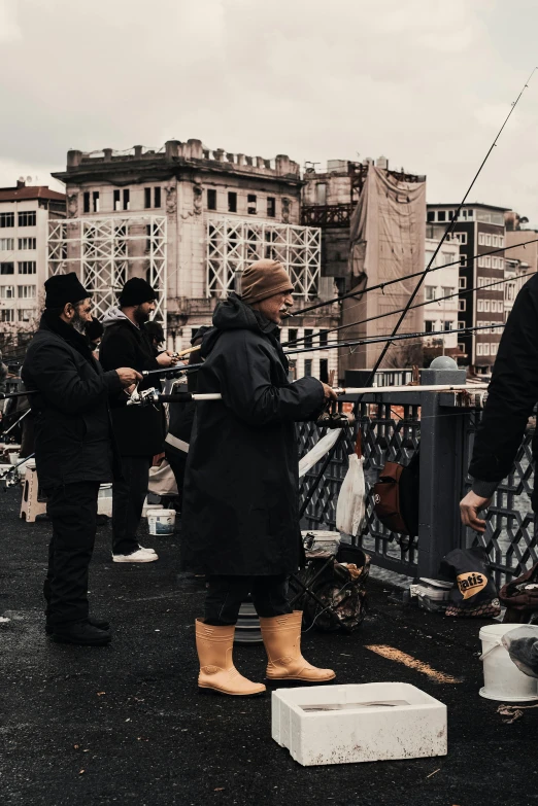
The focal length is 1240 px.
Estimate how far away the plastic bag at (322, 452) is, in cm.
777.3
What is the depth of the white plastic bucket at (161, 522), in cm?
1002.3
